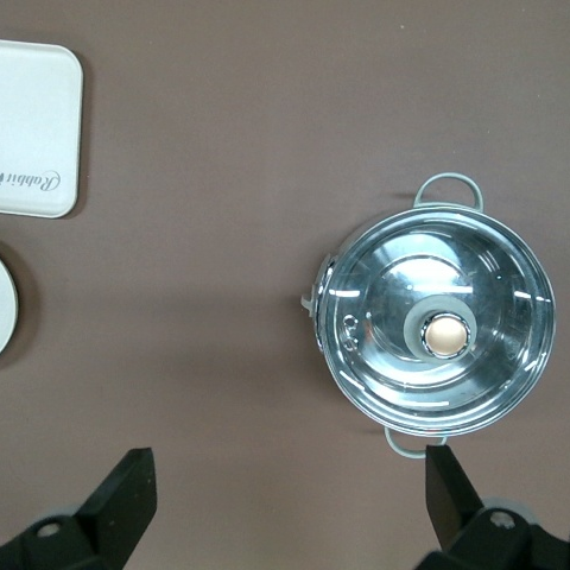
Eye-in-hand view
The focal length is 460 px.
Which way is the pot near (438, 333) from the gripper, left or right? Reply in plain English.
For alignment with the pot, the direction of travel is right.
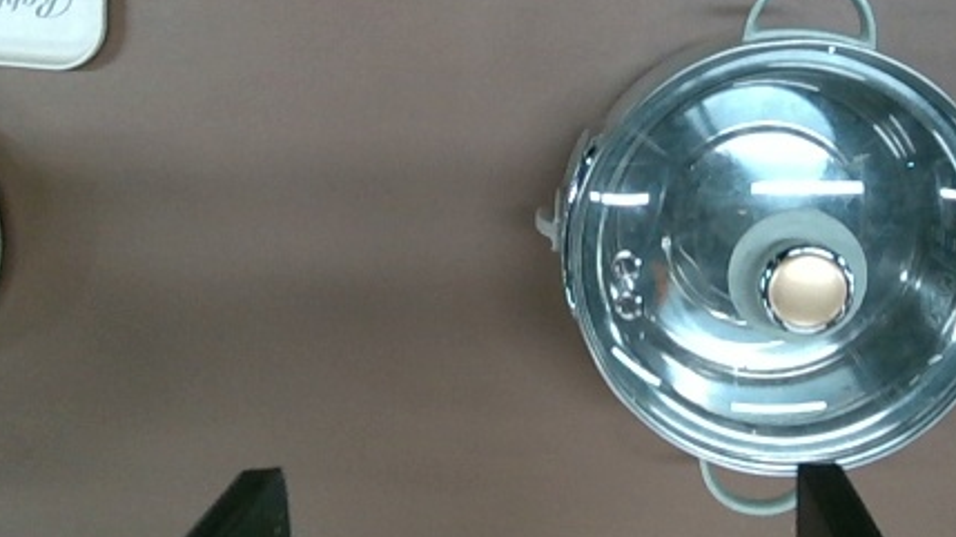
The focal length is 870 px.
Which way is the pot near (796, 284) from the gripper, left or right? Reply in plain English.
For alignment with the pot, the direction of travel is right.
